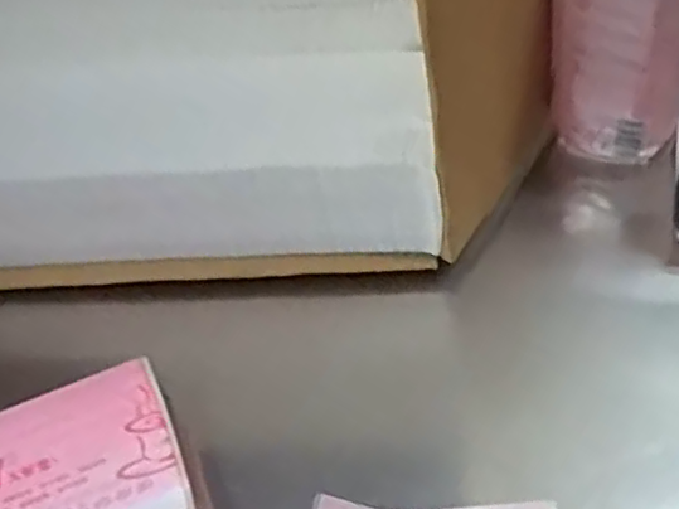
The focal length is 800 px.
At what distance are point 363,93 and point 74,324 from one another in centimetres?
23.8

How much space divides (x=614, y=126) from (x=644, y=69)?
4.6 cm

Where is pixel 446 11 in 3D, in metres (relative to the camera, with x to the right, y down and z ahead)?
(0.048, -0.104, 0.360)

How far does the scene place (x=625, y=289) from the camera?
462 mm

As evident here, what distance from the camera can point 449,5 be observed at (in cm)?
36.0

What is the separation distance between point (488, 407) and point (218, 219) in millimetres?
206

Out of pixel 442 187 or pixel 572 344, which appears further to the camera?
pixel 572 344

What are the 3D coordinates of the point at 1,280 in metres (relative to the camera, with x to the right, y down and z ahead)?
(-0.195, 0.018, 0.506)

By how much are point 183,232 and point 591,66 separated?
256 mm

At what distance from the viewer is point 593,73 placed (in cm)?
46.3

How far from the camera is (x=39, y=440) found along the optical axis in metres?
0.415

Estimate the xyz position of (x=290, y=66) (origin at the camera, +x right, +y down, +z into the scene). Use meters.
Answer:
(-0.027, -0.112, 0.512)

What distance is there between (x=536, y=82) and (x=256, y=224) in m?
0.184

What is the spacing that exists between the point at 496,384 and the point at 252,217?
18.5 centimetres

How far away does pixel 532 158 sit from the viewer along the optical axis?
0.529 meters

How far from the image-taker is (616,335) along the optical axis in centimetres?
45.7

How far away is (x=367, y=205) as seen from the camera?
17.72 inches

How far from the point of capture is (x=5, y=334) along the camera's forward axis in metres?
0.551

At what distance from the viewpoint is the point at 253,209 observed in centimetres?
46.1
